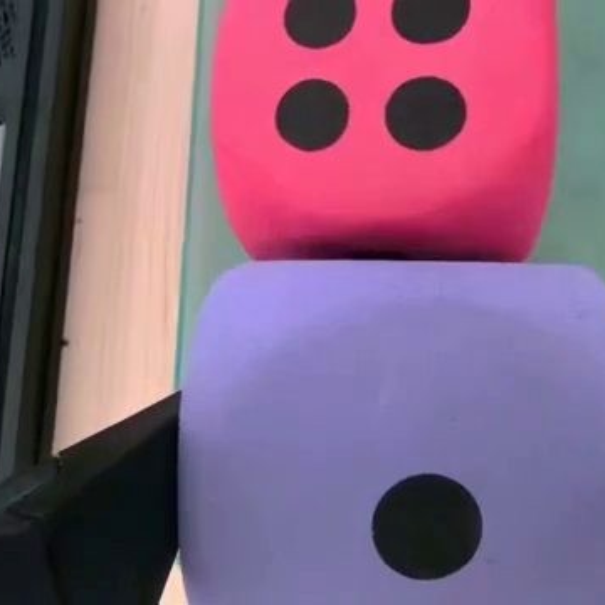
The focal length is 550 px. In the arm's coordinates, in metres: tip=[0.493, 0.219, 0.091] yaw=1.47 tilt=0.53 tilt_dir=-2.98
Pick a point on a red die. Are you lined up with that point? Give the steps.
Red die: at (385, 125)
Going straight down, the gripper lands at: (407, 403)
Error right in the image ≈ -0.002 m
Error up in the image ≈ 0.054 m
Image right, in the arm's axes = (cos(yaw), sin(yaw)) = (cos(1.47), sin(1.47)) = (0.101, 0.995)
Image up, in the arm's axes = (-sin(yaw), cos(yaw)) = (-0.995, 0.101)
Move = error right × image right + error up × image up = -0.002 × (0.101, 0.995) + 0.054 × (-0.995, 0.101) = (-0.054, 0.003) m
Goal = tip + move = (0.493, 0.219) + (-0.054, 0.003) = (0.439, 0.222) m
Distance to move = √((-0.054)² + 0.003²) = 0.054 m
Lined up (within 0.02 m)? 0.054 ≥ 0.02, so no
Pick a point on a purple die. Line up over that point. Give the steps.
Purple die: at (419, 441)
Going straight down, the gripper lands at: (407, 403)
Error right in the image ≈ 0.003 m
Error up in the image ≈ -0.005 m
Image right, in the arm's axes = (cos(yaw), sin(yaw)) = (cos(1.47), sin(1.47)) = (0.101, 0.995)
Image up, in the arm's axes = (-sin(yaw), cos(yaw)) = (-0.995, 0.101)
Move = error right × image right + error up × image up = 0.003 × (0.101, 0.995) + (-0.005) × (-0.995, 0.101) = (0.005, 0.002) m
Goal = tip + move = (0.493, 0.219) + (0.005, 0.002) = (0.498, 0.221) m
Distance to move = √(0.005² + 0.002²) = 0.005 m
Already lined up (within 0.02 m)? 0.005 < 0.02, so yes
